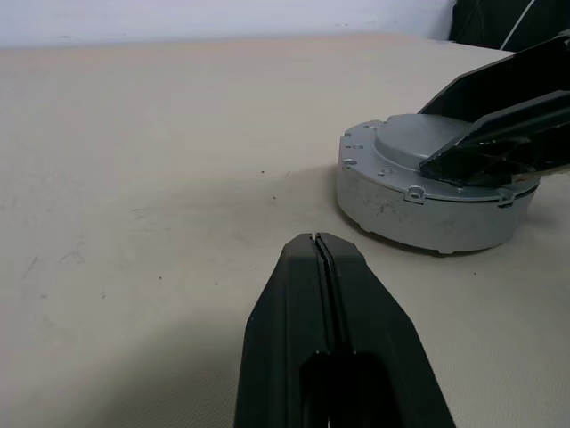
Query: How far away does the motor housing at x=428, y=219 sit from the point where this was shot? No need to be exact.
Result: 148 millimeters.
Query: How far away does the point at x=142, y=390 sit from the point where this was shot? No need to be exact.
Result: 98 millimeters.
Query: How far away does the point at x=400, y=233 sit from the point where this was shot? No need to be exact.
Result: 156 millimeters.
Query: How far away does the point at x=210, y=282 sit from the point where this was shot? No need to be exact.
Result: 135 millimeters.
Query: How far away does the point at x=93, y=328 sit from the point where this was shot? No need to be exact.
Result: 116 millimeters.
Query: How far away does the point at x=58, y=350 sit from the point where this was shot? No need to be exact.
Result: 109 millimeters.
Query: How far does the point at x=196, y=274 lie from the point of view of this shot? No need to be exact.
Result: 139 millimeters.
